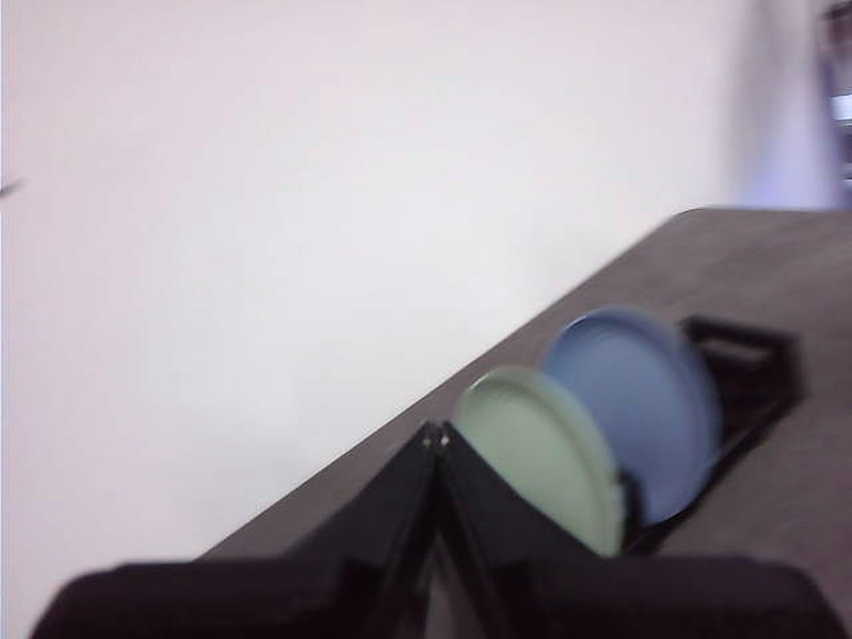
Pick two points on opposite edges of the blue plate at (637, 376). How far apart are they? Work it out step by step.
Real size ~ 17.1 cm
Opposite edges: (589, 313), (702, 487)
Size in pixels = sqrt((702 - 589)**2 + (487 - 313)**2) = 207 px
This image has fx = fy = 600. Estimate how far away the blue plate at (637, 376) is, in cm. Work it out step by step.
Distance from the camera = focal length * real size / size in pixels = 600 * 17.1 / 207 = 49.6 cm
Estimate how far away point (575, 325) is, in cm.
56.3
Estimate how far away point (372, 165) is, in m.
0.80
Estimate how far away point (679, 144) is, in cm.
113.5
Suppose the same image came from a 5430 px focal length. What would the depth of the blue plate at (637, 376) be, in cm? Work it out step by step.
Distance from the camera = focal length * real size / size in pixels = 5430 * 17.1 / 207 = 448.6 cm
